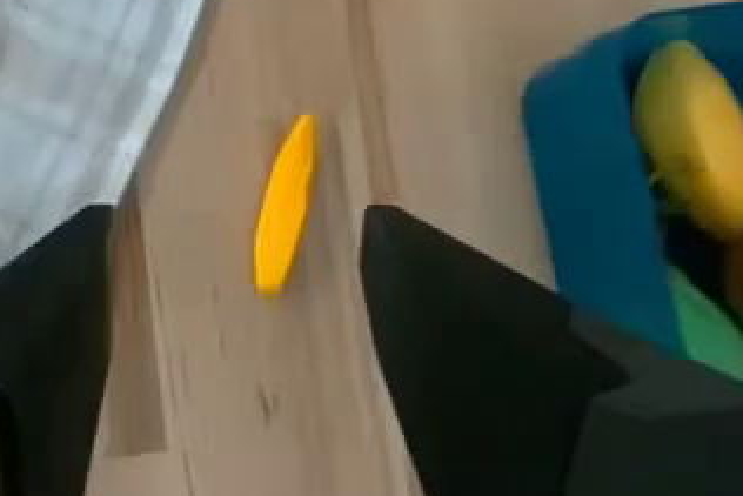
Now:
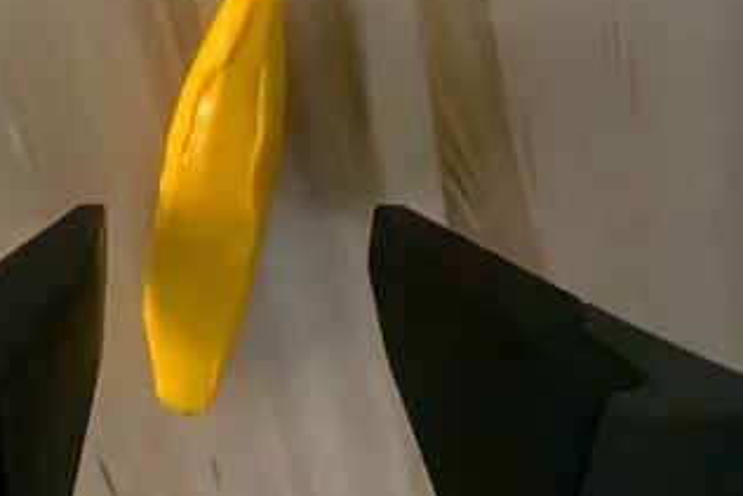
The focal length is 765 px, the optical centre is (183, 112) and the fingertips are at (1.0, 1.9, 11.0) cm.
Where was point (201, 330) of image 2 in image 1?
[278, 257]
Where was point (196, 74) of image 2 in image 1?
[283, 154]
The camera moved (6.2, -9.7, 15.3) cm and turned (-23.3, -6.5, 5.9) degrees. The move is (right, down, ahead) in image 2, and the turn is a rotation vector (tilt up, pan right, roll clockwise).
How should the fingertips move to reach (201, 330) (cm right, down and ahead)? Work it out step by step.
In image 1: (278, 257)
Lens distortion: small
Corrected for the turn = (278, 257) rotated by (23.3, 6.5, -5.9) degrees = (369, -74)
Shift in y = -74 − 330 = -404 px
Pixels from centre = -74 − 112 = -186 px
Depth = (focal length × move down − pixels from centre × move ahead) / shift = (765 × (-9.7) − (-186) × 15.3) / (-404) = (-7420.5 − (-2845.8)) / (-404) = -4574.7 / (-404) = 11.3 cm
Right of the camera = (x − centre x) × depth / focal length = (201 − 183) × 11.3 / 765 = 0.3 cm
Down from the camera = (y − centre y) × depth / focal length = (330 − 112) × 11.3 / 765 = 3.2 cm
From the fingertips = (right, down, depth) − fingertips = (0.3, 3.2, 11.3) − (1.0, 1.9, 11.0) = (-0.7, 1.3, 0.3) cm
Between the fingers? maybe
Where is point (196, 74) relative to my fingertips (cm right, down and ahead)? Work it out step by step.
In image 1: (283, 154)
Lens distortion: small
Corrected for the turn = (283, 154) rotated by (23.3, 6.5, -5.9) degrees = (371, -188)
Shift in y = -188 − 74 = -262 px
Pixels from centre = -188 − 112 = -300 px
Depth = (focal length × move down − pixels from centre × move ahead) / shift = (765 × (-9.7) − (-300) × 15.3) / (-262) = (-7420.5 − (-4590)) / (-262) = -2830.5 / (-262) = 10.8 cm
Right of the camera = (x − centre x) × depth / focal length = (196 − 183) × 10.8 / 765 = 0.2 cm
Down from the camera = (y − centre y) × depth / focal length = (74 − 112) × 10.8 / 765 = -0.5 cm
From the fingertips = (right, down, depth) − fingertips = (0.2, -0.5, 10.8) − (1.0, 1.9, 11.0) = (-0.8, -2.4, -0.2) cm
Between the fingers? no
